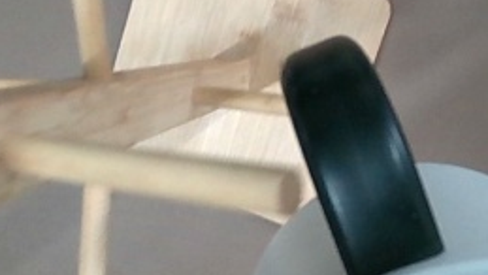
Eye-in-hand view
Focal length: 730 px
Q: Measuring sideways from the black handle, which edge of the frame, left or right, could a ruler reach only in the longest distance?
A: Left.
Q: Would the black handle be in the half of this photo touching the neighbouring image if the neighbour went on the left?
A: No.
